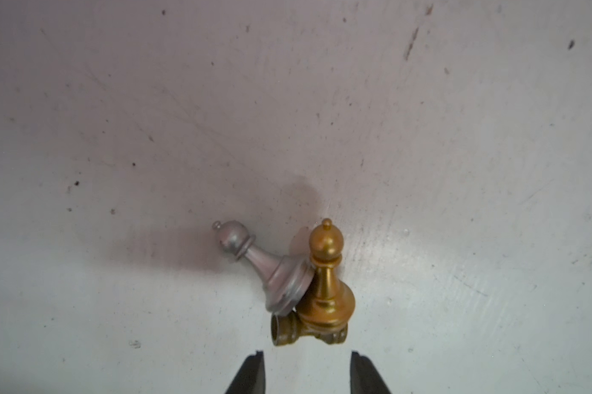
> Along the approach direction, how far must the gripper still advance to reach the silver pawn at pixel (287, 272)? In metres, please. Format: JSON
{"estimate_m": 0.024}
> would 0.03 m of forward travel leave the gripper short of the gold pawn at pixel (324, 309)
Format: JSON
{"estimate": false}
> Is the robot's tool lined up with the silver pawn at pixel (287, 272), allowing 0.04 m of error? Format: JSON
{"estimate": true}
